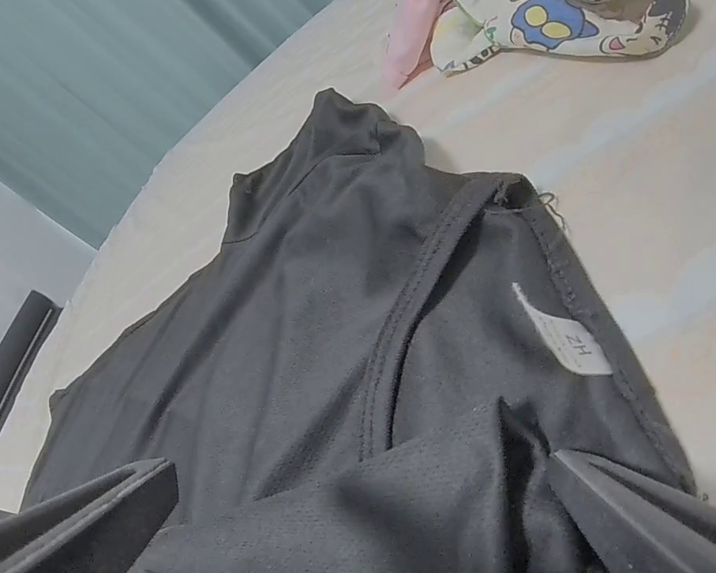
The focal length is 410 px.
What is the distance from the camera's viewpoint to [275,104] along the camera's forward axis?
579 millimetres

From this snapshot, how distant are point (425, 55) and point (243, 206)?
18.9 centimetres

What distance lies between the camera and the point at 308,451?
0.147 m

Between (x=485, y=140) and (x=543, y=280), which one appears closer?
(x=543, y=280)

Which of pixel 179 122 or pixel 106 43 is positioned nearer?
pixel 106 43

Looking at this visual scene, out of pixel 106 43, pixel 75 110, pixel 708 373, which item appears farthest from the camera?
pixel 75 110

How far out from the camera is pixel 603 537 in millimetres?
66

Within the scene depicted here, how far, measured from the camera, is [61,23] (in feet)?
4.243

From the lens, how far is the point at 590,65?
0.538 feet

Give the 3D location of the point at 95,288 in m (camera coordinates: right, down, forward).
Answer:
(-0.574, 0.011, 0.799)

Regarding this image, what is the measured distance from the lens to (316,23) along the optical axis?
3.038 ft

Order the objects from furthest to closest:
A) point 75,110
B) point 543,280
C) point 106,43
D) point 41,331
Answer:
point 41,331 > point 75,110 > point 106,43 > point 543,280

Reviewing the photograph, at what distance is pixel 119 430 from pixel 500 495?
29.2cm

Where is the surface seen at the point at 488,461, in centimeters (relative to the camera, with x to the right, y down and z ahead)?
(3.1, 4.2, 9.2)

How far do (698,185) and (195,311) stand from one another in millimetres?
304

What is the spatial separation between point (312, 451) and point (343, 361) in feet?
0.120

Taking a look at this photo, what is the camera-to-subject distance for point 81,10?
127.1 cm

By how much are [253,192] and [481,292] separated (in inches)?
10.29

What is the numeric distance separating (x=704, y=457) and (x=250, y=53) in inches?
69.69

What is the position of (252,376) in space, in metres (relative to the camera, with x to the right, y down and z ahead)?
(-0.052, 0.044, 0.196)

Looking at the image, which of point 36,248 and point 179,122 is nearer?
point 179,122

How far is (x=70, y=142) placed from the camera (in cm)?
176.4

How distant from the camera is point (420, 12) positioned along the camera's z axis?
241 mm
